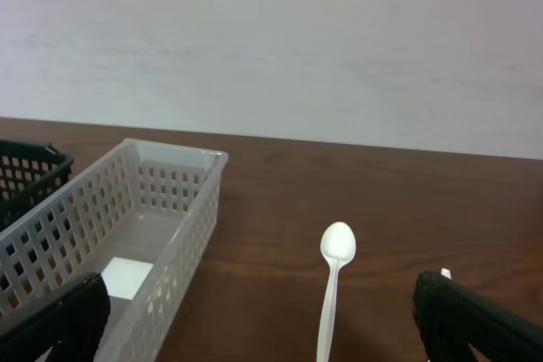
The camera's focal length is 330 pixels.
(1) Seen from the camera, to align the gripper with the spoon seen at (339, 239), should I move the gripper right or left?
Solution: right
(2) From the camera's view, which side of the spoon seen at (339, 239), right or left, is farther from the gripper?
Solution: right
